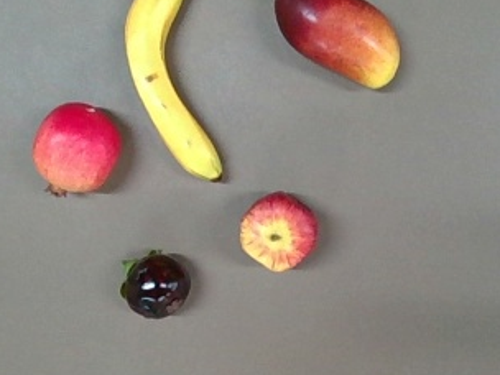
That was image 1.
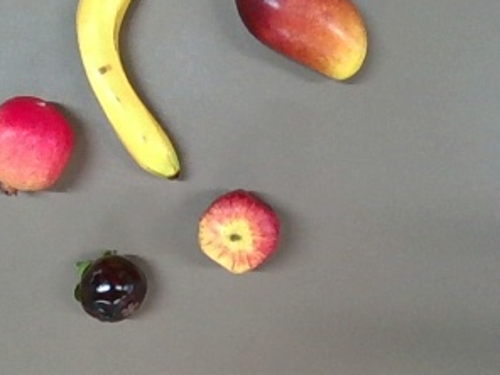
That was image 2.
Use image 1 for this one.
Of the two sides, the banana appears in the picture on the left.
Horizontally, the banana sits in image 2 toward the left.
